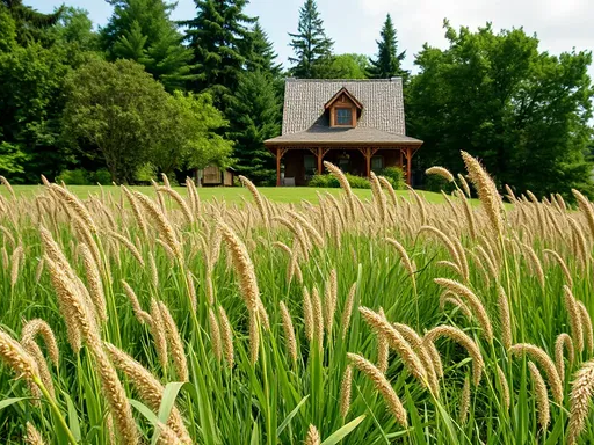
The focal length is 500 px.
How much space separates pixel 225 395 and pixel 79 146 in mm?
37824

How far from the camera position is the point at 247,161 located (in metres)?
48.6

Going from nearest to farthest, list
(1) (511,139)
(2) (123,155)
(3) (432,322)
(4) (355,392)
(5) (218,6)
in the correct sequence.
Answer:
1. (4) (355,392)
2. (3) (432,322)
3. (2) (123,155)
4. (1) (511,139)
5. (5) (218,6)

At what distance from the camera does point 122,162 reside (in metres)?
35.2

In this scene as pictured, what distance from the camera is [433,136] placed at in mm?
47700

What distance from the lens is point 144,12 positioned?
50842 millimetres

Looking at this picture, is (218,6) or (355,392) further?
(218,6)

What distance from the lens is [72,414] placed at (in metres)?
1.56

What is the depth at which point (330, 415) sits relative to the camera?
84.3 inches

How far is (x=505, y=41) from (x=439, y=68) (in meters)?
6.12

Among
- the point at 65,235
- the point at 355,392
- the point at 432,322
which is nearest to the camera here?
the point at 355,392

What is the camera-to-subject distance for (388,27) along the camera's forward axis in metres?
62.8

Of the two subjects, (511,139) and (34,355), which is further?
(511,139)

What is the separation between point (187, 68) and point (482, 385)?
162 ft

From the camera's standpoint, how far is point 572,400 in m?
0.98

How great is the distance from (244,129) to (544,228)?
45634 millimetres

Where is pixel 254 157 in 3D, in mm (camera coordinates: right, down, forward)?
(-4063, -6320, 48765)

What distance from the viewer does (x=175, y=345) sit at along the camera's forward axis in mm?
1348

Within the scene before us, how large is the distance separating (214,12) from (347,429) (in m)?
54.2

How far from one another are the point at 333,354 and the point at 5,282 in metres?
2.41

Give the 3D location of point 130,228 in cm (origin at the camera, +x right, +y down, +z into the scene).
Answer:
(-198, 8, 609)

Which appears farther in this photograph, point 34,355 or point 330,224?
point 330,224

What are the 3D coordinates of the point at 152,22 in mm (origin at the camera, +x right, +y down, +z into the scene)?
(-14186, -19692, 50119)
